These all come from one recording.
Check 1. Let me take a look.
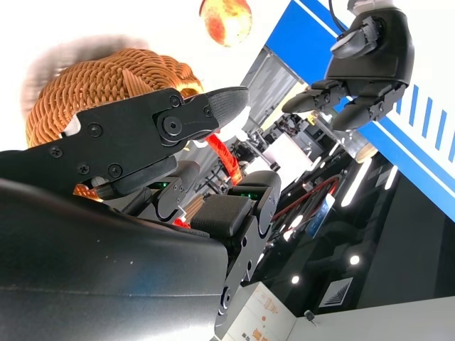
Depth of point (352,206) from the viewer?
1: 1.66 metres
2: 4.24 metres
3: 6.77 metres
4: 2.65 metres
2

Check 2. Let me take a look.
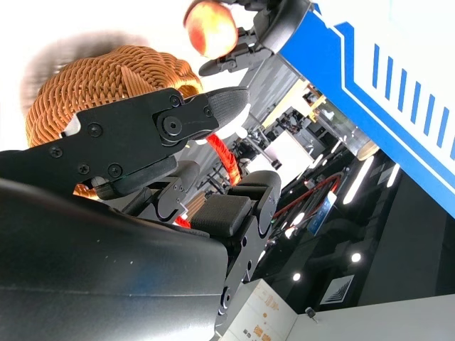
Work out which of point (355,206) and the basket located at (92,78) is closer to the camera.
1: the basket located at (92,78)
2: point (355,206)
1

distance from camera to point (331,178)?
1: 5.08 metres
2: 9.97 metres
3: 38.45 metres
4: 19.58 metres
1

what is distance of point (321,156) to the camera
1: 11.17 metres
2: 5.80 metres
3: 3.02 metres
2

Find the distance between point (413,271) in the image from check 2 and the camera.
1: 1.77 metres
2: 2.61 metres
2

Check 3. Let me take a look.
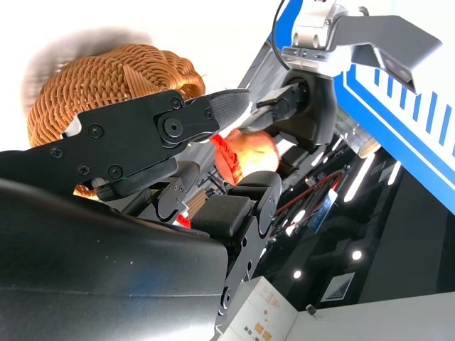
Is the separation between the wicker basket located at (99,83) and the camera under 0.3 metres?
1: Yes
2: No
1

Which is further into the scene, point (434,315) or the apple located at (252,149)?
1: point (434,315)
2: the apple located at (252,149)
1

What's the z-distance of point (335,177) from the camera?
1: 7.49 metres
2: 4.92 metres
2

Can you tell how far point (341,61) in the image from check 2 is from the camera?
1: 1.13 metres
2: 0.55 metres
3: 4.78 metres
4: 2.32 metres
1

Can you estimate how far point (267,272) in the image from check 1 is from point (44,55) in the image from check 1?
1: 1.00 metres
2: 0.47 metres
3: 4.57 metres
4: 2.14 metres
3

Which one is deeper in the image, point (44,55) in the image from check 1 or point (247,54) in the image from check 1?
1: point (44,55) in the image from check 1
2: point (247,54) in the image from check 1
2

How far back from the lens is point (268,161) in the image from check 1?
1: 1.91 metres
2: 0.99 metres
1

